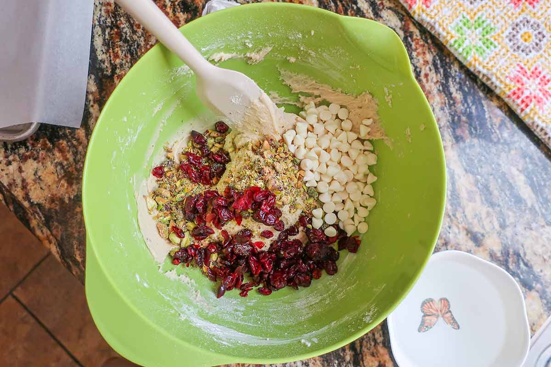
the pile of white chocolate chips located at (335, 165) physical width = 63 millimetres
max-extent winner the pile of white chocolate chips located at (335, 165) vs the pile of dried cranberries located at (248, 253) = The pile of dried cranberries
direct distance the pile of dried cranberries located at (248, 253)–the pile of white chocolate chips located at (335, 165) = 101 millimetres
